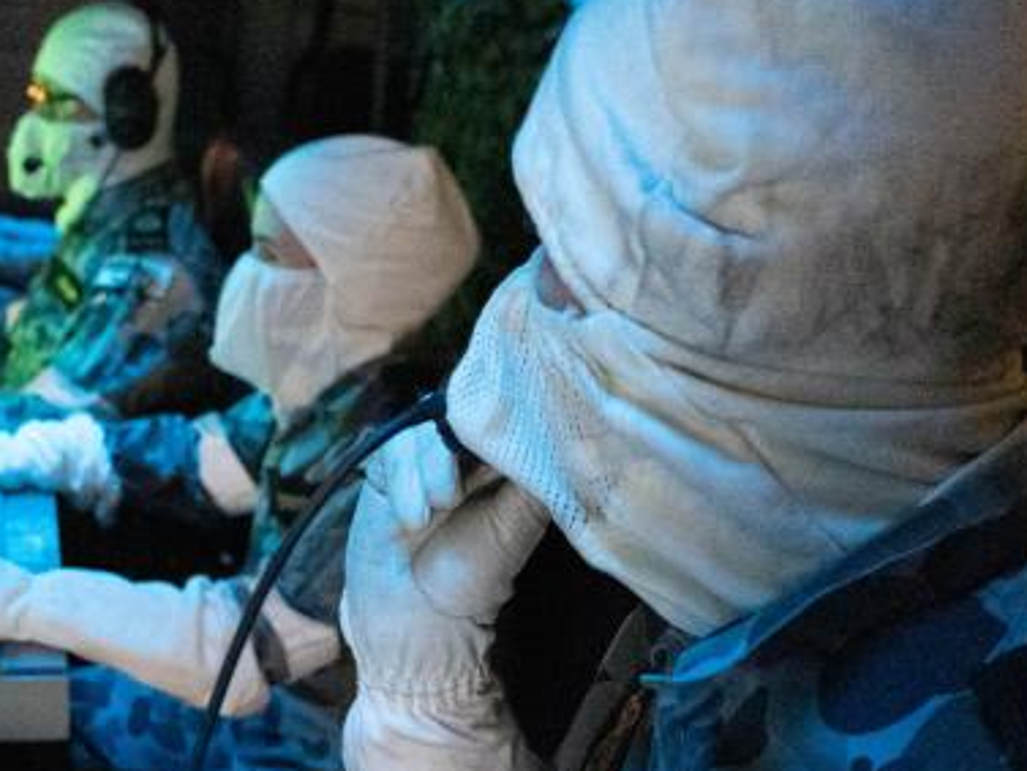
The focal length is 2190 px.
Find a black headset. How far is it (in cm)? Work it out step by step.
Pixel: (134, 93)
Edges: (121, 151), (151, 12)
Size in pixels = √((151 - 121)² + (151 - 12)²) = 142 px
Physical size ≈ 17.8 cm
Depth = focal length × physical size / size in pixels = 2190 × 17.8 / 142 = 274.5 cm
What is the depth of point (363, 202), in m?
2.141
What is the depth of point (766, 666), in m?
1.422
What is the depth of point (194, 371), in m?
2.767
